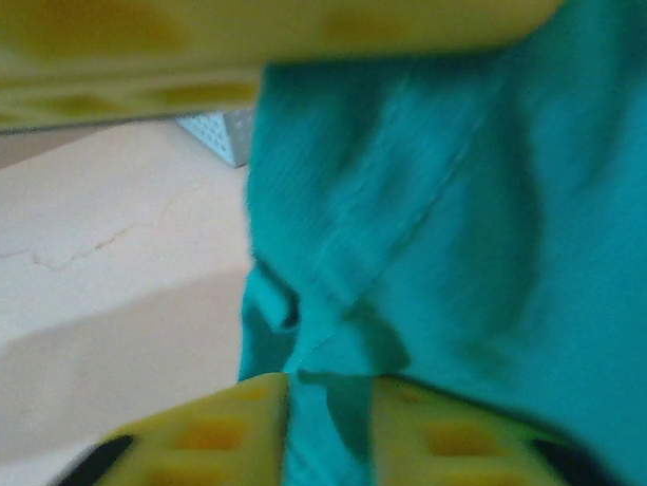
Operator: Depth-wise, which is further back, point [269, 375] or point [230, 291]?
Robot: Point [230, 291].
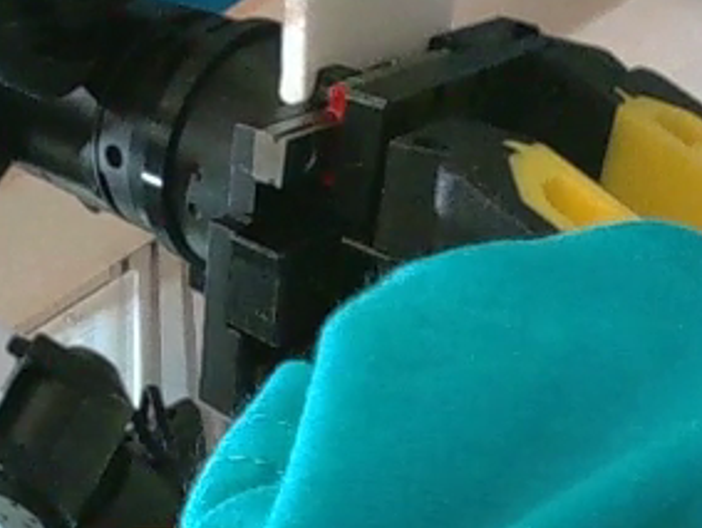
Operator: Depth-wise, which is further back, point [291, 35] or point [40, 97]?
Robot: Point [40, 97].
